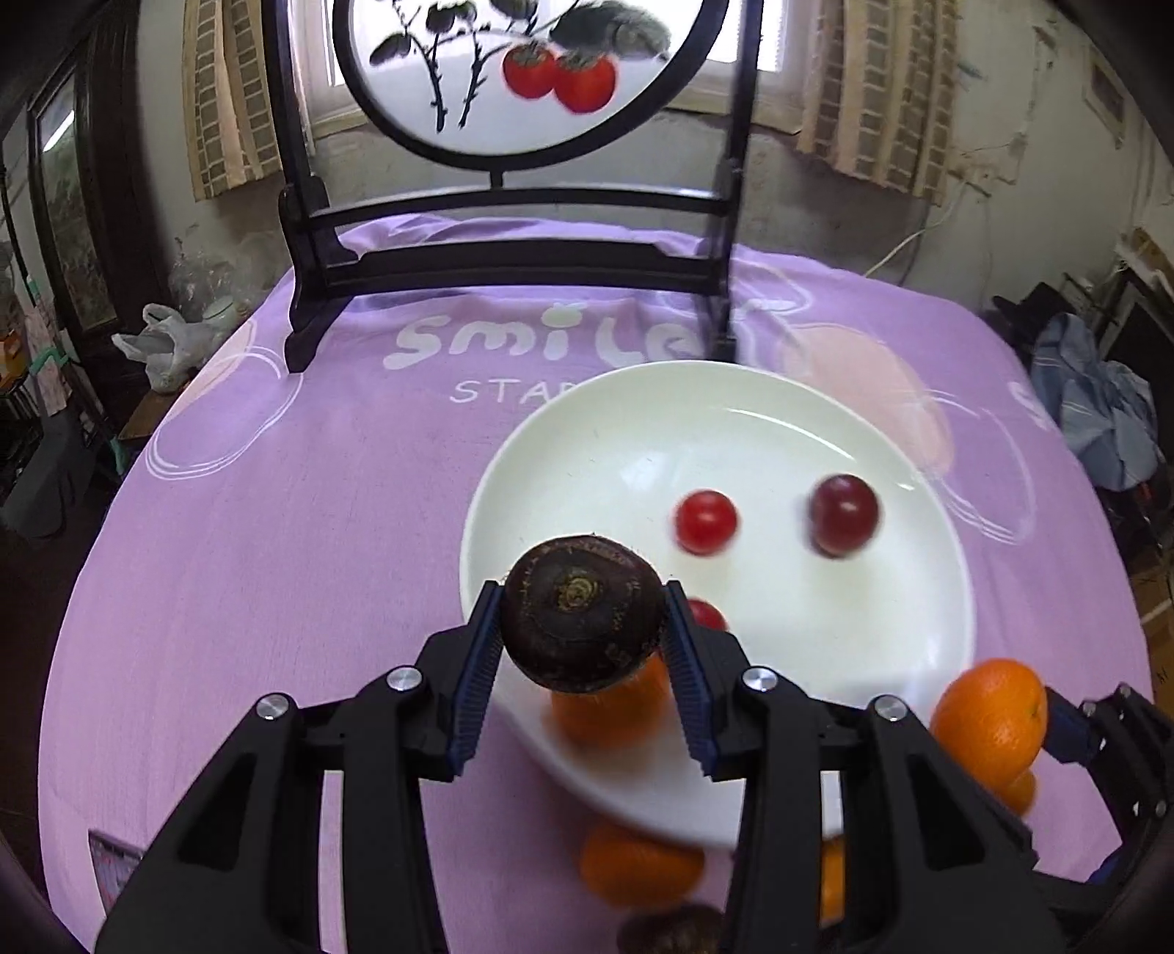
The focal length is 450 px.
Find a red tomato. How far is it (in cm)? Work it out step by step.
Pixel: (706, 518)
Edge pixels: (706, 490), (706, 555)
Apparent size = 555 - 490 = 65 px
Physical size: about 3.0 cm
Depth = focal length * physical size / apparent size = 450 * 3.0 / 65 = 20.8 cm
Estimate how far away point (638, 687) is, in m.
0.142
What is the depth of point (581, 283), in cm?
33.2
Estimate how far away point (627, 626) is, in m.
0.102
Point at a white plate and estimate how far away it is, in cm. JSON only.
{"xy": [613, 452], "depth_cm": 24.5}
